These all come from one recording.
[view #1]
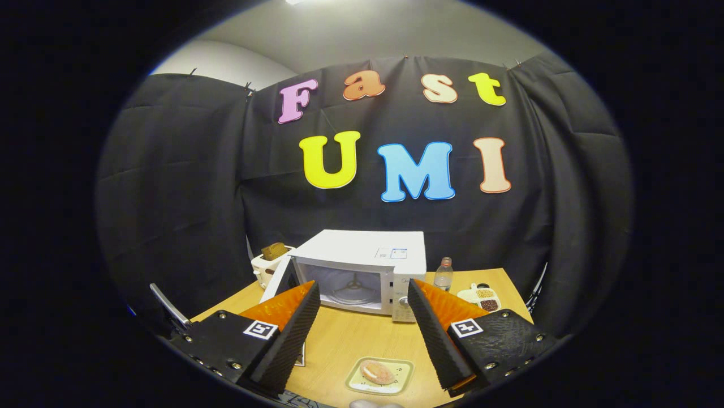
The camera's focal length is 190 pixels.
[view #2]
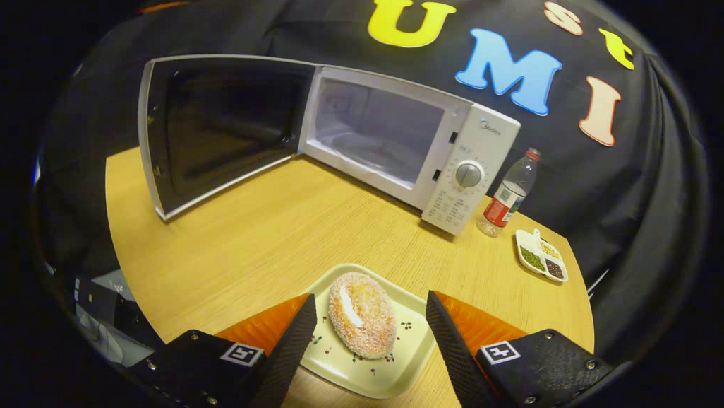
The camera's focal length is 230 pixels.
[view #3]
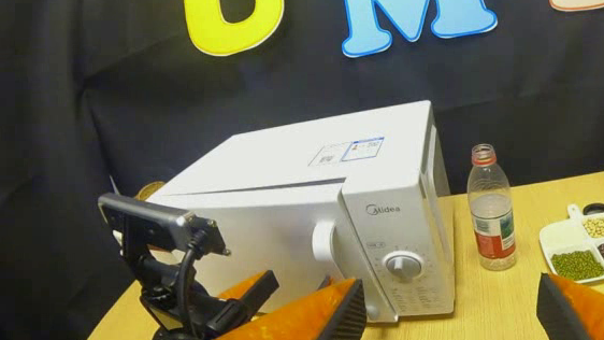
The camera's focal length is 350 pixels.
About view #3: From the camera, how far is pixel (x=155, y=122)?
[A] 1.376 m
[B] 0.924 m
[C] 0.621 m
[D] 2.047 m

B

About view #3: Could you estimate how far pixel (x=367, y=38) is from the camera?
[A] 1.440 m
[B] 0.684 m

B

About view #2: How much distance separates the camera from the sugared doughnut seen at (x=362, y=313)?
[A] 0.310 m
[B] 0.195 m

B

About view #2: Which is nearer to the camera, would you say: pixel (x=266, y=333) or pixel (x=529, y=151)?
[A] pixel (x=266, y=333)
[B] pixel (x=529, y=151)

A

